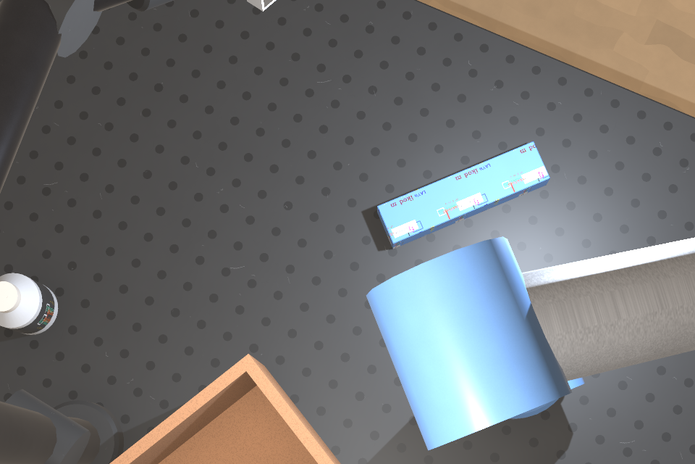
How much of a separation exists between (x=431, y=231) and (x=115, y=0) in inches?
20.05

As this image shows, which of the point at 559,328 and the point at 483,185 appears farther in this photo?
the point at 483,185

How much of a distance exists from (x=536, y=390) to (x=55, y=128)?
2.760 ft

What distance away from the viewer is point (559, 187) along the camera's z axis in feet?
4.79

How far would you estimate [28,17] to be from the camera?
98.7 cm

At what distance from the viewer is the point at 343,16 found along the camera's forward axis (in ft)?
4.92

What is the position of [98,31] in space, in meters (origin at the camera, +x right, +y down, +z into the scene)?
(-0.276, -0.221, 1.504)

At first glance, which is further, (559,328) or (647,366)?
(647,366)

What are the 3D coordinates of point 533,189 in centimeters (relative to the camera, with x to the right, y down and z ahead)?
(20.0, -4.5, 145.6)

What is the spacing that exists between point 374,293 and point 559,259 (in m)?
0.66

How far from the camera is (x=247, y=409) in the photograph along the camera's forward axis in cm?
142.8

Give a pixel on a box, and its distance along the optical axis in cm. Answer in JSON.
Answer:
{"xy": [462, 194], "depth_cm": 142.4}

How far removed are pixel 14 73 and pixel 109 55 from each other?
1.809 ft

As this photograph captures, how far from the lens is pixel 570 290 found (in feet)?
2.75

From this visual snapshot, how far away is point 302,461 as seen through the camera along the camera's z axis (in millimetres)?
1418

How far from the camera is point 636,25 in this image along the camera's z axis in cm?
225.0

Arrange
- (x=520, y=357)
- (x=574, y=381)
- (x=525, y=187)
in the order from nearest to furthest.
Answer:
(x=520, y=357), (x=574, y=381), (x=525, y=187)

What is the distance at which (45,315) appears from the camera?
1.41 m
